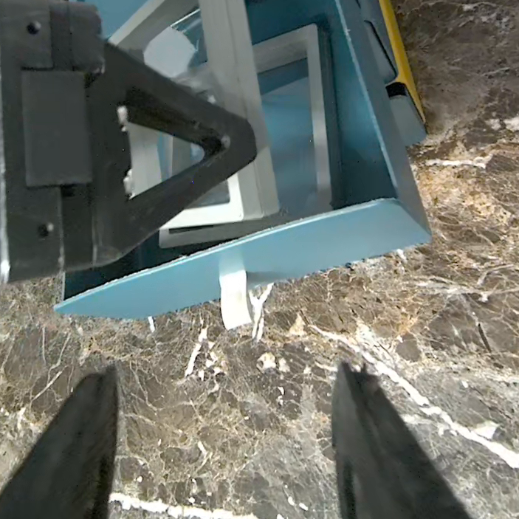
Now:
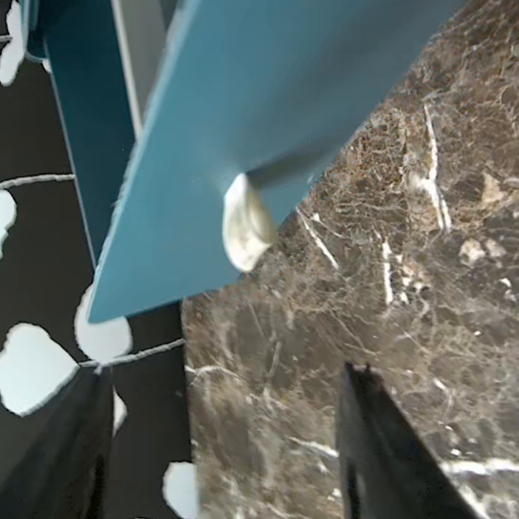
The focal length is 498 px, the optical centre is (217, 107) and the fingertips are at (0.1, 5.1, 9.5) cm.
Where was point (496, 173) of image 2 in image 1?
[305, 318]
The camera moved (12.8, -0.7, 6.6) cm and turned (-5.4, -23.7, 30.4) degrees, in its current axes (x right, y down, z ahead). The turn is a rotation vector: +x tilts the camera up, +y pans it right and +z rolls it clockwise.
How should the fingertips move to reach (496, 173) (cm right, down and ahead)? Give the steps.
Match in image 1: (305, 318)
Lens distortion: small, but non-square pixels can throw off triangulation
Estimated depth ≈ 26.4 cm
Right of the camera ≈ 14.8 cm
Down from the camera ≈ 3.3 cm
From the fingertips = (right, down, depth) − fingertips = (14.8, 3.3, 26.4) − (0.1, 5.1, 9.5) = (14.7, -1.8, 16.9) cm
Between the fingers? no
